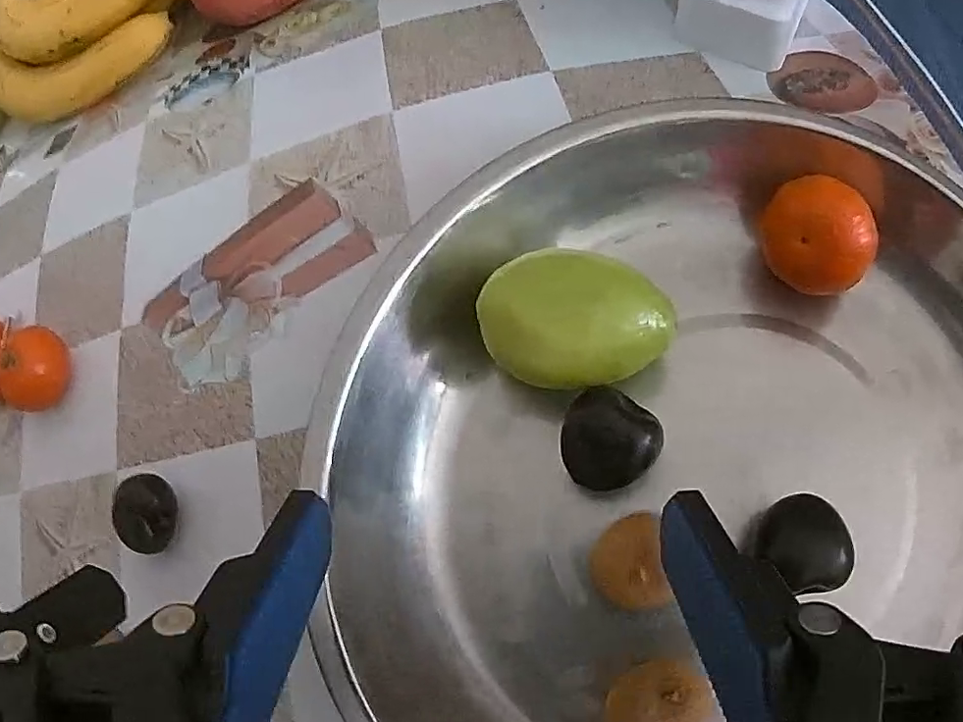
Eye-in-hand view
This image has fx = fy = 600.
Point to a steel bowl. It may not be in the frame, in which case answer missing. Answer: column 937, row 458
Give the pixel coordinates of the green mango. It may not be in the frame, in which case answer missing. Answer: column 570, row 319
